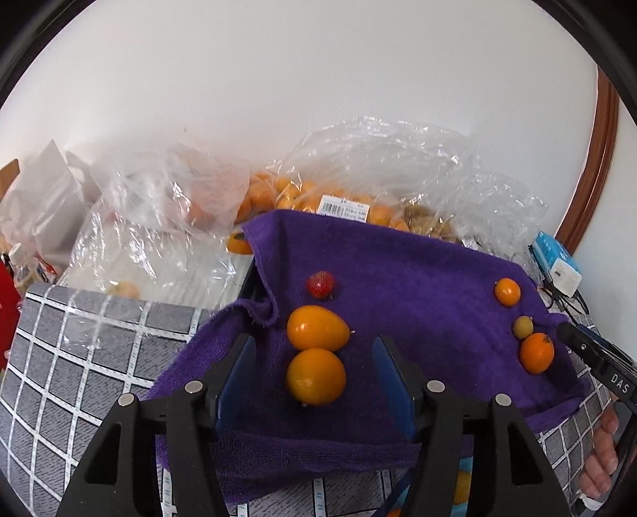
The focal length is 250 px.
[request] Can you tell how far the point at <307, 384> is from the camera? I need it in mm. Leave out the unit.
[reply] 119
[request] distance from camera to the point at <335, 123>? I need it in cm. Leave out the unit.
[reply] 30
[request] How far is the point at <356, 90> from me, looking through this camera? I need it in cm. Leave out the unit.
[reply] 26
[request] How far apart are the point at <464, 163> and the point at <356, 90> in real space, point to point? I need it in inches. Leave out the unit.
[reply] 8
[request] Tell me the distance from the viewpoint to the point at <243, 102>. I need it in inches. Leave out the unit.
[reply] 11
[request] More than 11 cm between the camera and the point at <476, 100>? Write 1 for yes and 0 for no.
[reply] 1
